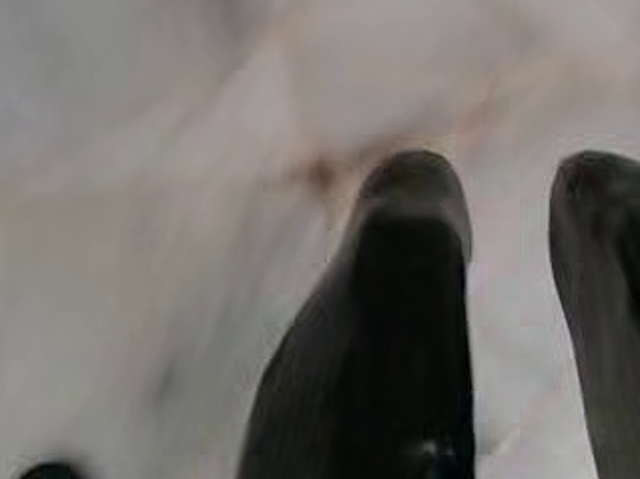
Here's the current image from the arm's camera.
Has the spot at (151, 155) got more than 100 centimeters of space between it and the camera? (Y/N) N.
Would you say the spot at (103, 297) lies more than 40 centimeters from where the camera is? (Y/N) Y.
camera to the spot at (187, 179) distance pls 72.3 centimeters.
From the spot at (251, 183), how far is the spot at (129, 81)? 16.6 centimeters.
Depth to the spot at (129, 81), please. 76.6 centimeters.
Estimate how far from the lens the spot at (65, 265) is. 72.2 centimeters.
If you measured straight from the spot at (151, 155) to the spot at (103, 297) with a ruler, what would you get? 13.1 centimeters.
